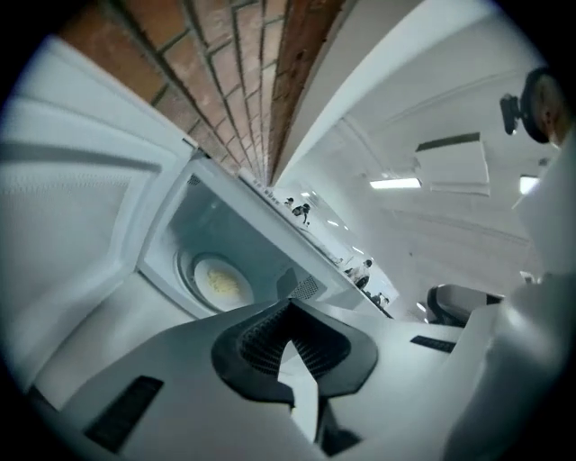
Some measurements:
Operator: How far does the round white plate at (202, 266) lie from the point of view of this shot? Reply in plain English.
Robot: The estimated depth of the round white plate at (202, 266) from the camera is 275mm.
Operator: Estimate the true distance between the spot at pixel (382, 139) and the round white plate at (202, 266). Reply in plain English.
Robot: The spot at pixel (382, 139) and the round white plate at (202, 266) sit about 2795mm from each other.
Operator: How much extra depth does the spot at pixel (382, 139) have over the spot at pixel (310, 345)? Reply in plain English.
Robot: The depth of the spot at pixel (382, 139) exceeds that of the spot at pixel (310, 345) by 1659mm.
Operator: how far away is the spot at pixel (361, 190) from the camera in this shot
Reply in plain English.
Robot: By my estimate, the spot at pixel (361, 190) is 3336mm from the camera.
Operator: Do you think the spot at pixel (391, 154) or the spot at pixel (184, 311) is closer to the camera? Reply in plain English.
Robot: Of the spot at pixel (391, 154) and the spot at pixel (184, 311), the lower depth value goes to the spot at pixel (184, 311).
Operator: How far is the spot at pixel (176, 273) from where the picture was taken? Reply in plain English.
Robot: The spot at pixel (176, 273) appears at a camera distance of 212mm.
Operator: Based on this photo, what's the distance between the spot at pixel (176, 273) and the spot at pixel (184, 311)? Reply in plain English.
Robot: A string stretched from the spot at pixel (176, 273) to the spot at pixel (184, 311) would measure 76mm.
